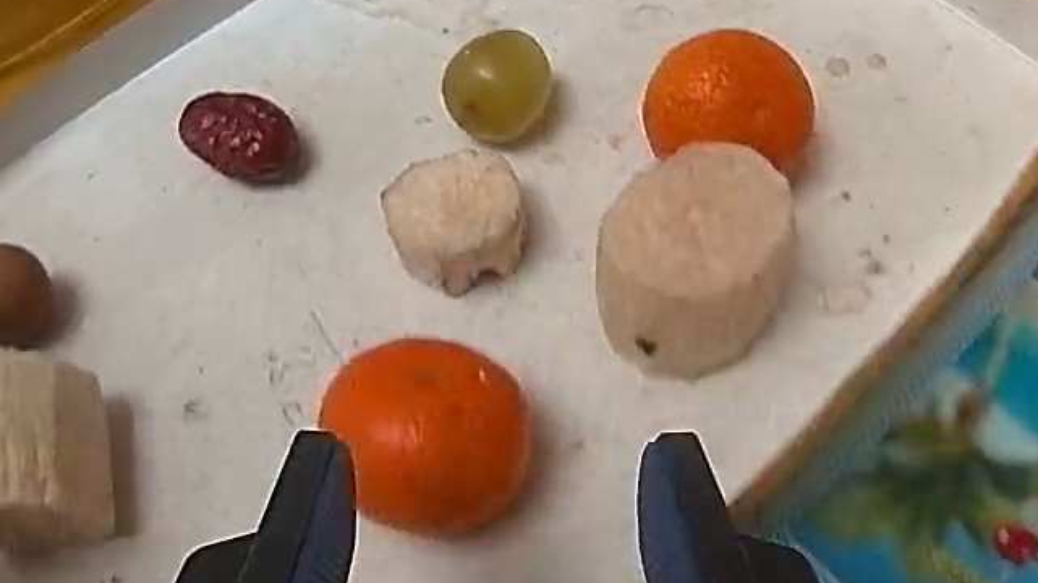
grip width for the green grape at [496, 81] - 24 millimetres
distance between the small brown round fruit at [2, 293] and the red date at [235, 133] - 62 millimetres
the red date distance from lens - 213 millimetres
the whole orange at [433, 418] ↔ the green grape at [496, 81] distance - 83 millimetres
